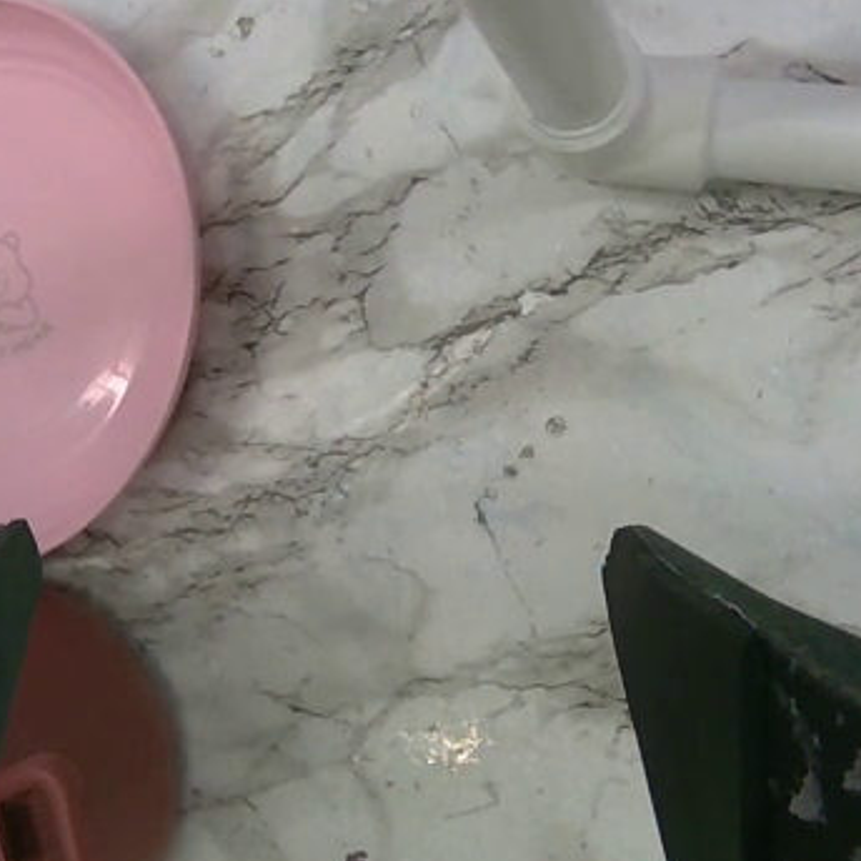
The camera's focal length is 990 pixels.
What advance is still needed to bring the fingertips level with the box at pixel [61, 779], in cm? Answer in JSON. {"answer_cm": 1.3}
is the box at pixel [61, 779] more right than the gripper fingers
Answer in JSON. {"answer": false}
